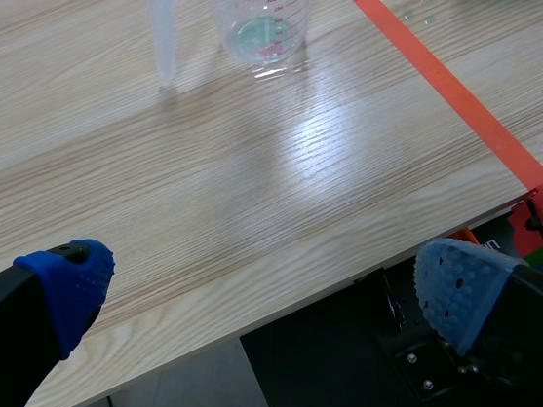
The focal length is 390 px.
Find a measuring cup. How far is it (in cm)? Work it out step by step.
Pixel: (262, 31)
Opposite edges: (220, 32), (305, 32)
Size in the image = 305 − 220 = 85 px
True size ≈ 6.9 cm
Distance = focal length × true size / size in the image = 390 × 6.9 / 85 = 31.7 cm
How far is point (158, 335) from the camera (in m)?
0.248
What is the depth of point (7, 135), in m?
0.330
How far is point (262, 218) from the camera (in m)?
0.270
